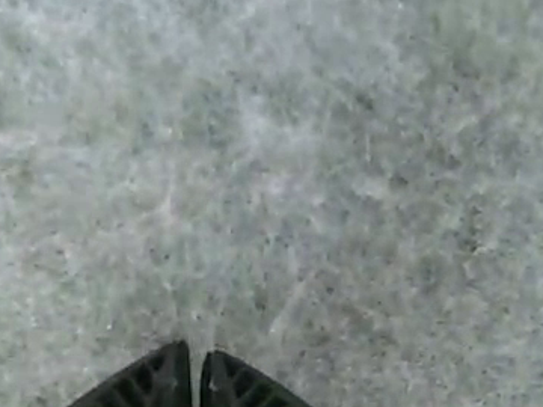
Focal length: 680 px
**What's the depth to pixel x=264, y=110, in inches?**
5.1 in

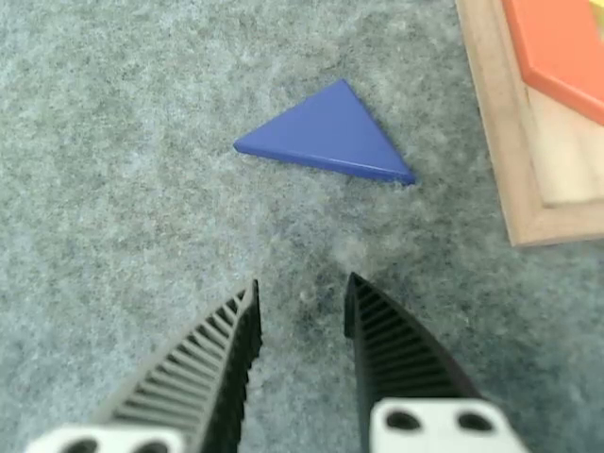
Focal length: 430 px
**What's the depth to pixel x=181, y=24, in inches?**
7.5 in

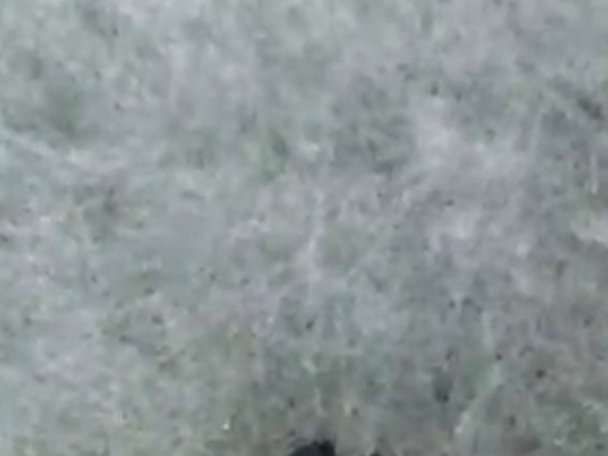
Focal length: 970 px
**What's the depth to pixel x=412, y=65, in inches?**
5.1 in

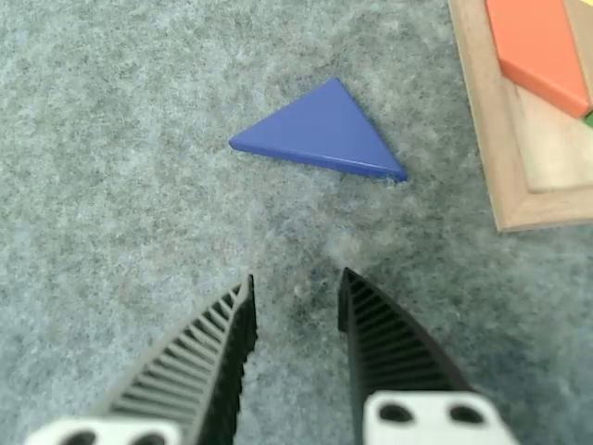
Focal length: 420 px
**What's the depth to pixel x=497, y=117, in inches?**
6.0 in

